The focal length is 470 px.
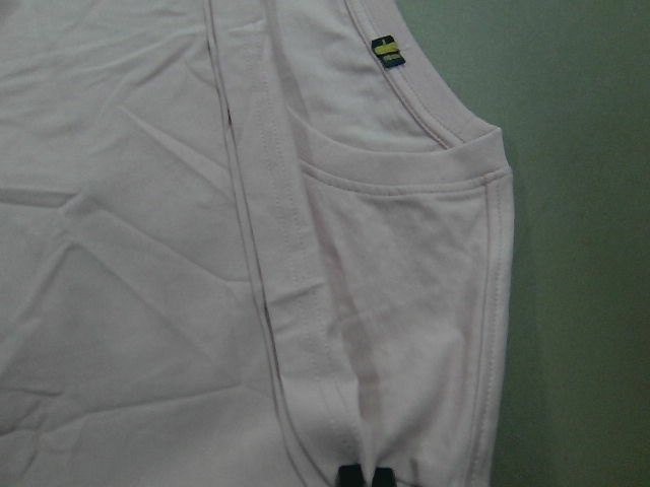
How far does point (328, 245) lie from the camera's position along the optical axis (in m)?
0.199

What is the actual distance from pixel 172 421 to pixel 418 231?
0.410ft

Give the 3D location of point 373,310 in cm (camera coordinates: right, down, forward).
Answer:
(1.9, 2.8, 19.3)

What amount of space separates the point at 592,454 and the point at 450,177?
12.3cm

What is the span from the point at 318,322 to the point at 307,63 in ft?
0.403

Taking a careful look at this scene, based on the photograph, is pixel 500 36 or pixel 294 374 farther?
pixel 500 36

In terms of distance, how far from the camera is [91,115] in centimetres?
21.5

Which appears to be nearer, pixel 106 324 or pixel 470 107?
pixel 106 324

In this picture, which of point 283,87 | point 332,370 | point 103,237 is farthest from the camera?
point 283,87

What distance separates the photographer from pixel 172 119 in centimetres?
21.4

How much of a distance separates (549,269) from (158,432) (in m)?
0.171

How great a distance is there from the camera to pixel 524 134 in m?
0.217

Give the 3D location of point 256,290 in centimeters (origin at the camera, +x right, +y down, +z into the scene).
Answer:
(-2.9, 2.0, 19.3)

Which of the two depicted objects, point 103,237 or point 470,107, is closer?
point 103,237

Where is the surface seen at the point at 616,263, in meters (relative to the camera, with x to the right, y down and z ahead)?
(0.124, 0.009, 0.200)

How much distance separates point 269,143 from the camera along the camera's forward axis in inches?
8.30

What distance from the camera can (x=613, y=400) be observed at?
18.4 cm

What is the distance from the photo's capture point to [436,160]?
211 millimetres

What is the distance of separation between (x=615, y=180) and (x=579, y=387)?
94 millimetres

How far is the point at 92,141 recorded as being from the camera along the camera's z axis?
0.692ft

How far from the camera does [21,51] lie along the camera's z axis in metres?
0.224

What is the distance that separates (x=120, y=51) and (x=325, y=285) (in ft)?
0.494

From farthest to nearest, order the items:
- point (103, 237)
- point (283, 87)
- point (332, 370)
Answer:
1. point (283, 87)
2. point (103, 237)
3. point (332, 370)
